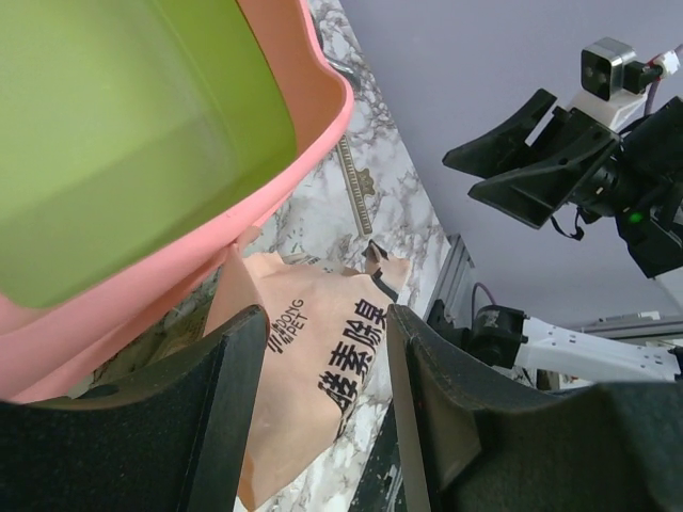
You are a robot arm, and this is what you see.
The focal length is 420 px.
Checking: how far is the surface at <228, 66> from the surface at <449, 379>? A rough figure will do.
Just about 38 centimeters.
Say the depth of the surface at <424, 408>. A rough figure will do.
I'd say 8 centimeters.
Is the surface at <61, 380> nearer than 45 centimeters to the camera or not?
yes
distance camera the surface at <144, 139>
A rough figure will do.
About 34 centimeters.
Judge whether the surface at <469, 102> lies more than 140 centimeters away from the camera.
no
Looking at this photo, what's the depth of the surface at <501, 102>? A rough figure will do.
71 centimeters, roughly.
